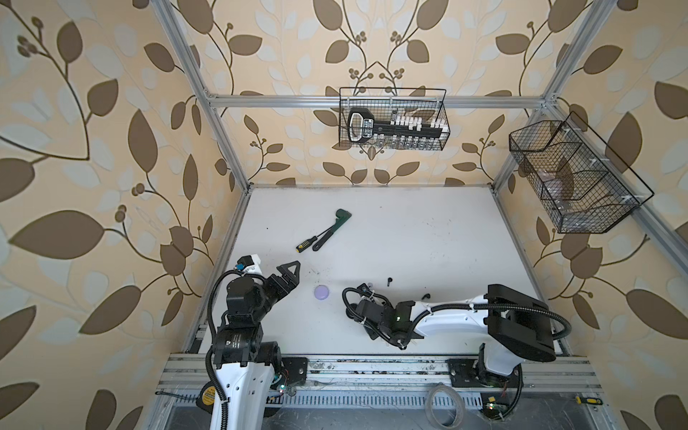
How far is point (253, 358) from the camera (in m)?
0.531
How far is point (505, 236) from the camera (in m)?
1.056
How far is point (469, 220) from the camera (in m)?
1.101
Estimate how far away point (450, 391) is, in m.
0.692
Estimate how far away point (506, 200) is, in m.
1.207
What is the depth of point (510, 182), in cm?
117.4
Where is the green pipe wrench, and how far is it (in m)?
(343, 216), 1.097 m
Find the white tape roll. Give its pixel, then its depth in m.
(429, 397), 0.678 m
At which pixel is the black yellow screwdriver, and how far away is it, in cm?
(306, 243), 100.8 cm
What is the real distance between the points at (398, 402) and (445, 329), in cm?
33.9
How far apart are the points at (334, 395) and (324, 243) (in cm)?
49.6
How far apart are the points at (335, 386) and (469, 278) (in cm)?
56.8
